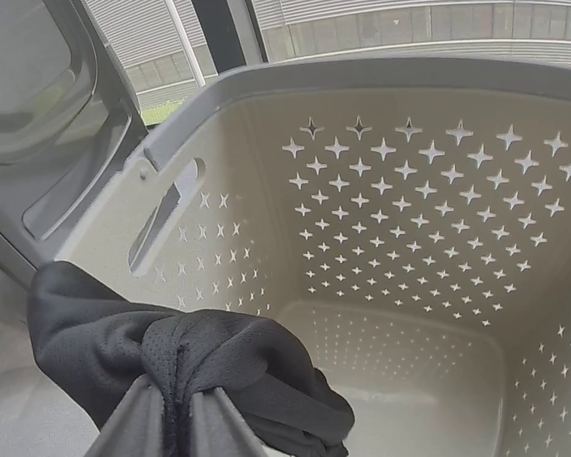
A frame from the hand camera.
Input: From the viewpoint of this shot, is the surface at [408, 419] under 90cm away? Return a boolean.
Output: true
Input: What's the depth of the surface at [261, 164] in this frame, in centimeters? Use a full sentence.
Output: Seen from the camera, the surface at [261, 164] lies at a depth of 30.7cm.
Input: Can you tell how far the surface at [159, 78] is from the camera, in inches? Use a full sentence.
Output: Along the camera's viewing axis, the surface at [159, 78] is 28.6in out.
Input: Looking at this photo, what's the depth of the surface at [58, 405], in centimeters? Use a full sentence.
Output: Relative to the camera, the surface at [58, 405] sits at a depth of 39.6cm.
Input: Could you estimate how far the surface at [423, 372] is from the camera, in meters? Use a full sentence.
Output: Relative to the camera, the surface at [423, 372] sits at a depth of 0.405m.
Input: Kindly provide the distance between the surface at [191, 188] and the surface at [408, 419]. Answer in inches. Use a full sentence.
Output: From the surface at [191, 188] to the surface at [408, 419] it is 15.0in.
